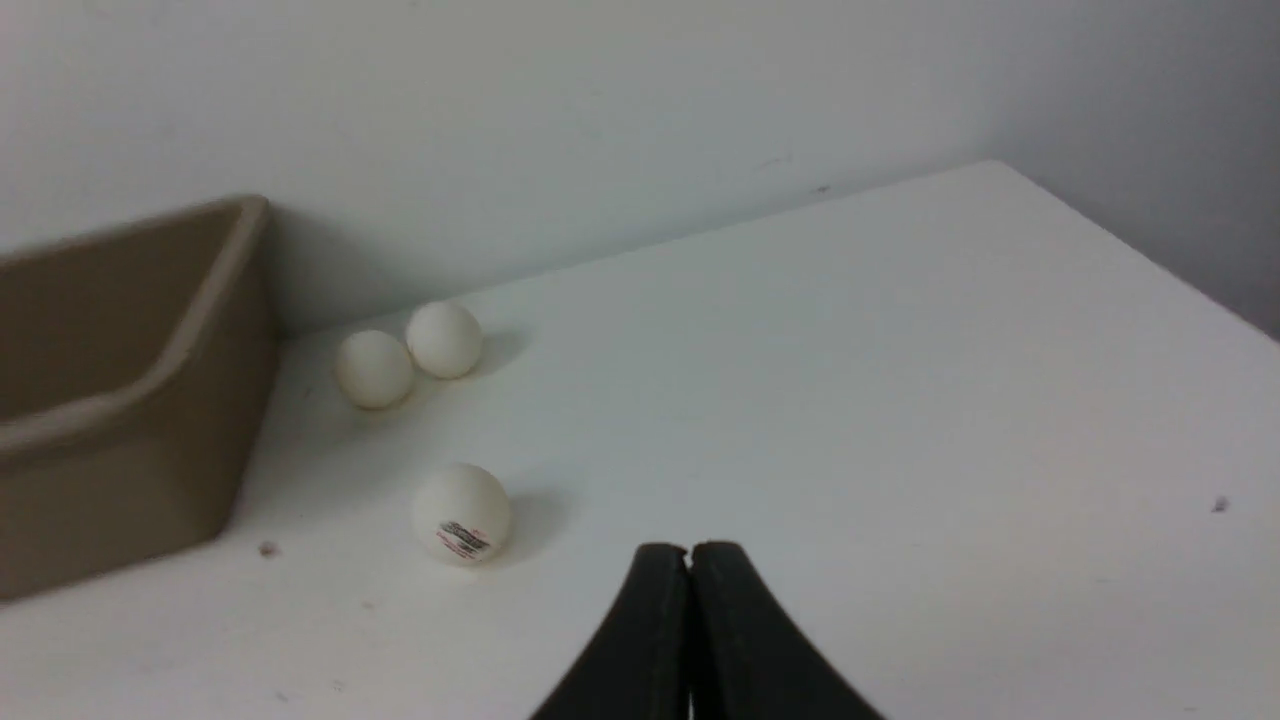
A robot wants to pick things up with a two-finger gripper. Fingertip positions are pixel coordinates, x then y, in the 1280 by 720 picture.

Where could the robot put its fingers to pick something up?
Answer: [[399, 566], [538, 506]]

